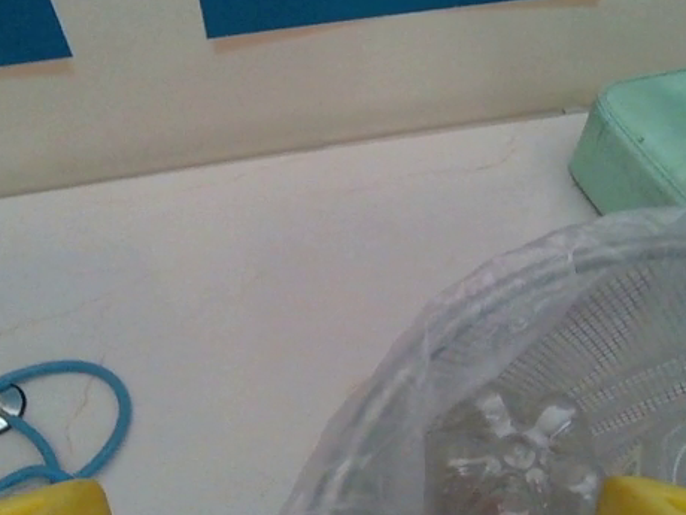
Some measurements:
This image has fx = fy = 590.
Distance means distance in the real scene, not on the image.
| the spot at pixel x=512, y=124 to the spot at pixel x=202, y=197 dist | 36 centimetres. |
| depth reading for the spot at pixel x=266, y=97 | 63 centimetres. |
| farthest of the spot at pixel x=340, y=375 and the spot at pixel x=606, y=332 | The spot at pixel x=340, y=375. |
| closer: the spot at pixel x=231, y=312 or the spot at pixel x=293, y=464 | The spot at pixel x=293, y=464. |
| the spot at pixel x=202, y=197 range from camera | 61 centimetres. |
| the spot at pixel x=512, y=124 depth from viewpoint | 69 centimetres. |
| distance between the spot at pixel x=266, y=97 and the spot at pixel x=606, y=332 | 50 centimetres. |
